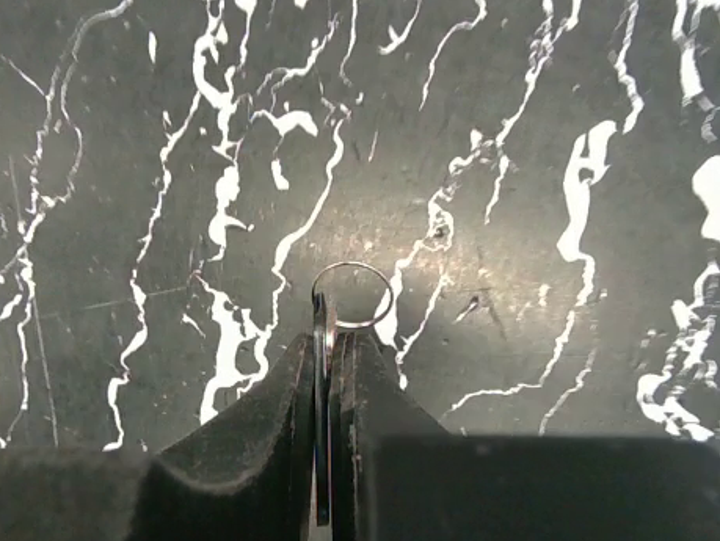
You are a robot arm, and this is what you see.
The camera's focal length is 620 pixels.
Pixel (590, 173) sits 0.224 metres from the camera.
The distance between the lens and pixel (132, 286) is 0.229 metres.
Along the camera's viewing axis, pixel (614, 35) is 0.225 metres out.
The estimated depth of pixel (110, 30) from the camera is 0.233 metres.
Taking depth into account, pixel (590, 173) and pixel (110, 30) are 0.187 metres apart.
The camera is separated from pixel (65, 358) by 0.228 metres.
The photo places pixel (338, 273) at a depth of 0.226 metres.
